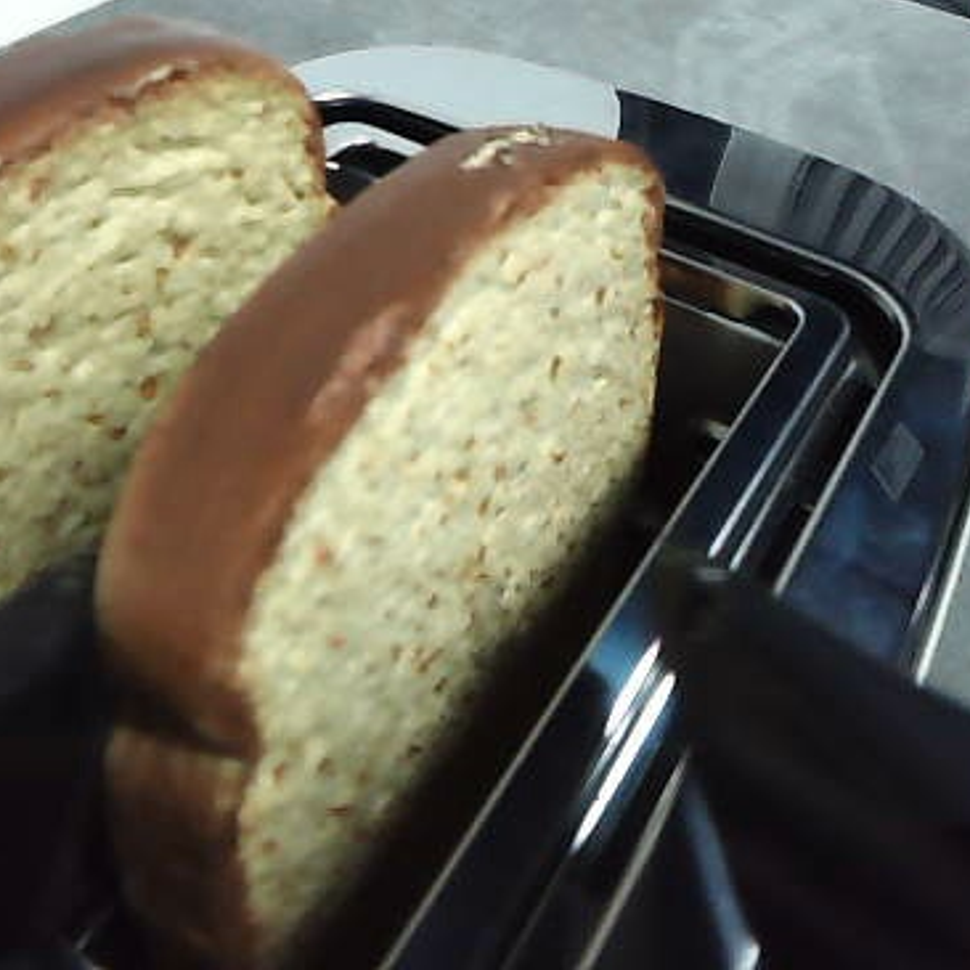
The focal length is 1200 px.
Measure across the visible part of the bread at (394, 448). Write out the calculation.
Actual size: about 10.3 cm
Edge pixels: (125, 888), (586, 138)
Apparent size = sqrt((586 - 125)^2 + (888 - 138)^2) = 880 px
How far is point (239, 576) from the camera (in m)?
0.115
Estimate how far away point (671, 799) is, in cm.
13.6
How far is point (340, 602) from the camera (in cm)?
12.7
